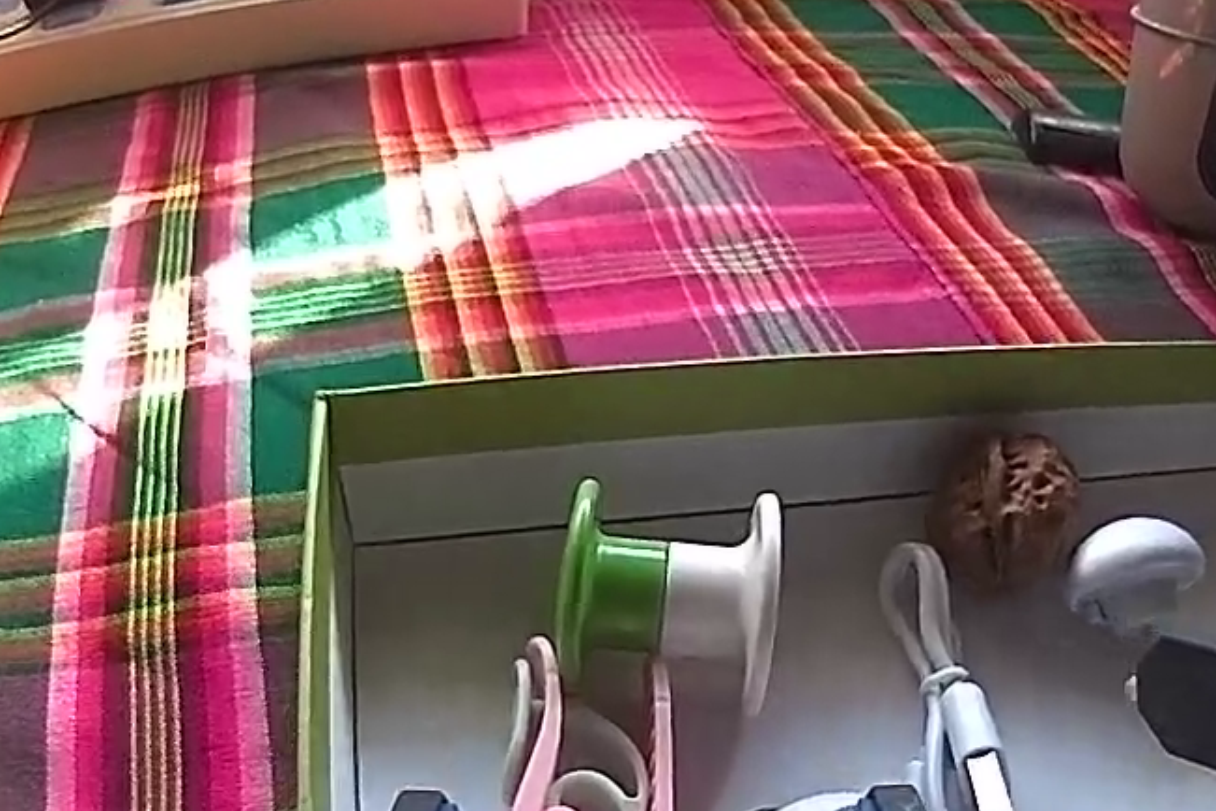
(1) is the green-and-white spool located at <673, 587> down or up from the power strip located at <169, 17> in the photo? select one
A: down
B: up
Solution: A
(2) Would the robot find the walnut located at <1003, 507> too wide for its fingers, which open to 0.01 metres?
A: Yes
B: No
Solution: A
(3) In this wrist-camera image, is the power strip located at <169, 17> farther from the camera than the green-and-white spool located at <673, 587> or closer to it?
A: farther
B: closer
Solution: A
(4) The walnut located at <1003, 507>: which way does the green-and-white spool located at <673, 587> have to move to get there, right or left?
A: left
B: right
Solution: B
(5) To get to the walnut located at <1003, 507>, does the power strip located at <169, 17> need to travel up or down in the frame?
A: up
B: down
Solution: B
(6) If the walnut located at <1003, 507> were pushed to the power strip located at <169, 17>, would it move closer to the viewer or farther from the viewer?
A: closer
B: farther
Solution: B
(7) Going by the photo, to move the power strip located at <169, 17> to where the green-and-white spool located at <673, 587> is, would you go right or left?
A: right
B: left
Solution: A
